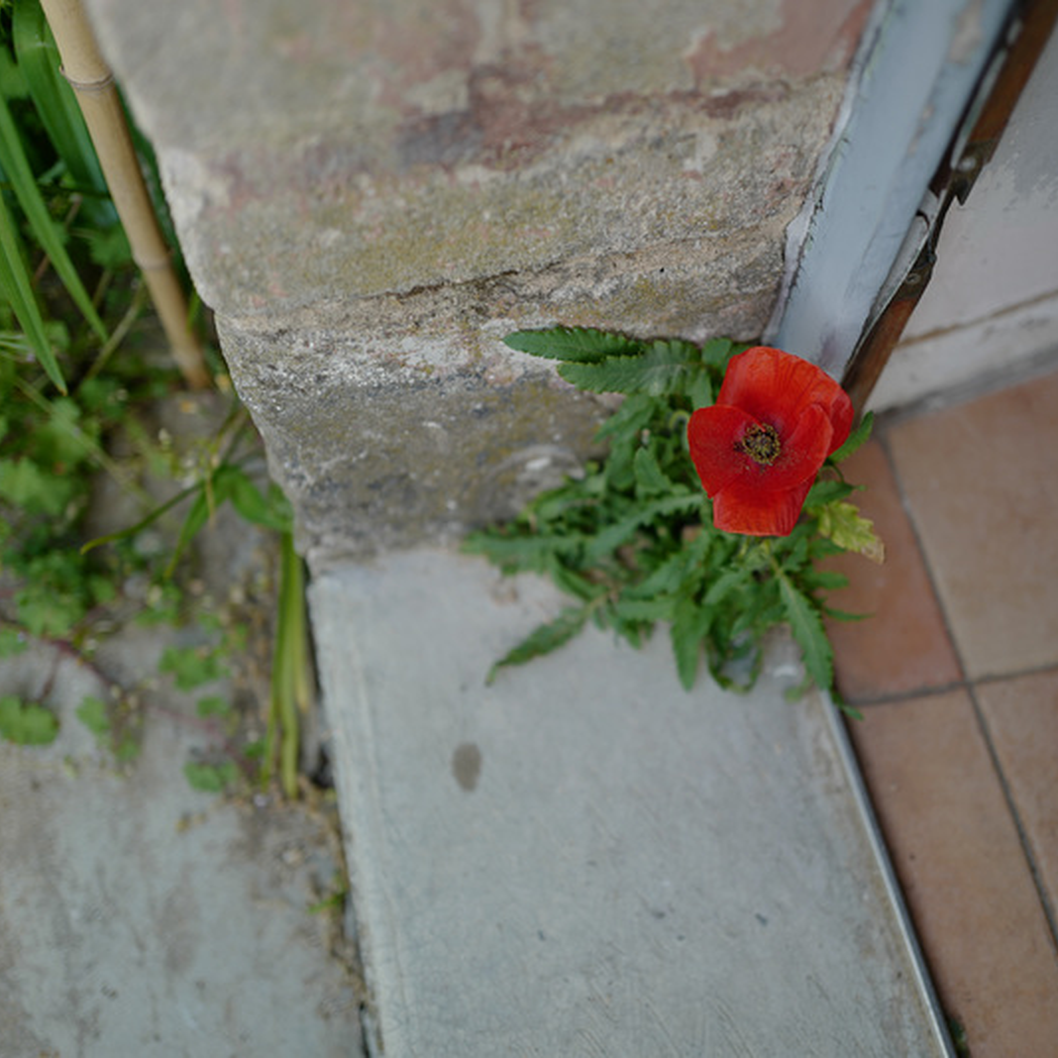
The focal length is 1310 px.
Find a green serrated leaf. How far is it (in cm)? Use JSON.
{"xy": [636, 371], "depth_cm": 62.4}
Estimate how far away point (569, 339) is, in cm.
60.7
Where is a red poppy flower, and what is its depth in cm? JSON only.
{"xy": [767, 440], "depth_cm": 59.3}
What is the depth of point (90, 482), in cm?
81.0
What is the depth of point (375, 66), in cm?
48.4
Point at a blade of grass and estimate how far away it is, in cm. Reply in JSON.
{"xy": [30, 193], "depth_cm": 68.2}
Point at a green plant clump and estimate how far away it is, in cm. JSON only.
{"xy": [666, 526], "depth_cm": 74.4}
